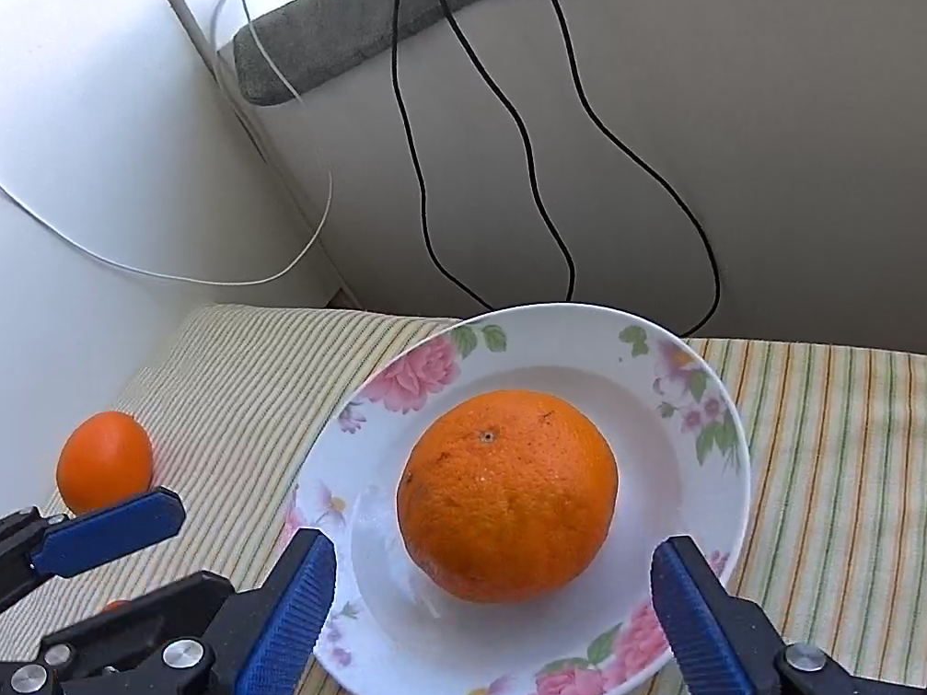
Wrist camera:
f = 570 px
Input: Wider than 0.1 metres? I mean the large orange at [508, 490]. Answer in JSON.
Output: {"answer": false}
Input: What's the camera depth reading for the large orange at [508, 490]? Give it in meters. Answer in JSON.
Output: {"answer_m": 0.159}
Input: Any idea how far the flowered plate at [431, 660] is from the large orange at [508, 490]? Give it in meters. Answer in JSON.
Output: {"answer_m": 0.070}
